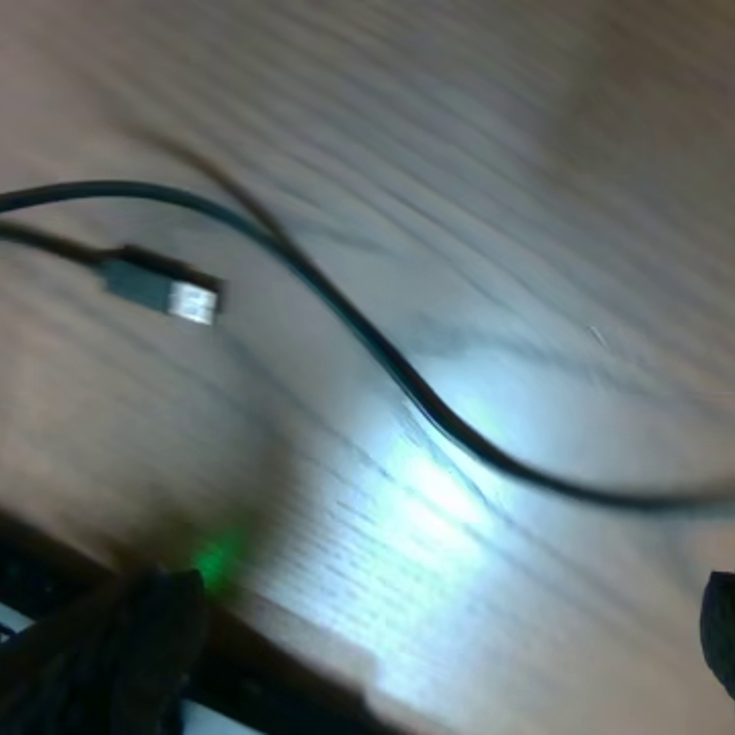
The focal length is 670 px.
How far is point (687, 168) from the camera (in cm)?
18.2
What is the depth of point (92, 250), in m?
0.225
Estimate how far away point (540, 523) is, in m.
0.238
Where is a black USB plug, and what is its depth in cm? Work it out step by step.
Position in the image: (150, 278)
Opposite edges: (101, 263), (221, 303)
Apparent size = √((221 - 101)² + (303 - 263)²) = 126 px
Real size ≈ 4.3 cm
Distance = focal length × real size / apparent size = 670 × 4.3 / 126 = 22.9 cm
